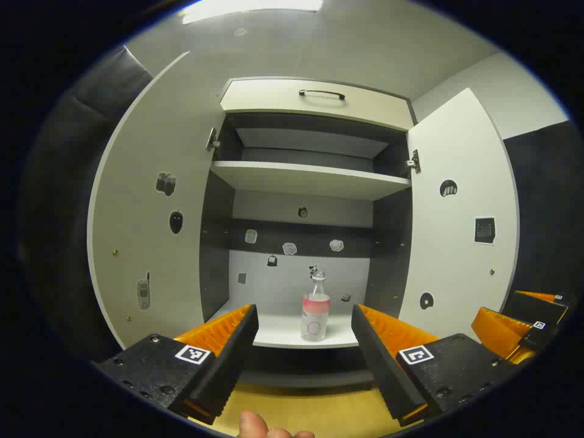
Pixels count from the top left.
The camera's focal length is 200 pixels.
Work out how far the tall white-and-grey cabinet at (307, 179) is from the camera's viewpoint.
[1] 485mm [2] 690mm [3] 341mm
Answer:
[1]
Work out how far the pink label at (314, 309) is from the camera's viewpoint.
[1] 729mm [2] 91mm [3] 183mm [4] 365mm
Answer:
[4]
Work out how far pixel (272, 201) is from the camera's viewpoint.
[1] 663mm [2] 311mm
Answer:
[1]
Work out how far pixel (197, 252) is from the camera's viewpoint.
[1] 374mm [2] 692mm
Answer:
[1]
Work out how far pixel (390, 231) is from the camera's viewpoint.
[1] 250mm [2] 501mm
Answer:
[2]
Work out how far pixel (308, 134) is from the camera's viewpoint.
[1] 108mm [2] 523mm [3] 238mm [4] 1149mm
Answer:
[2]
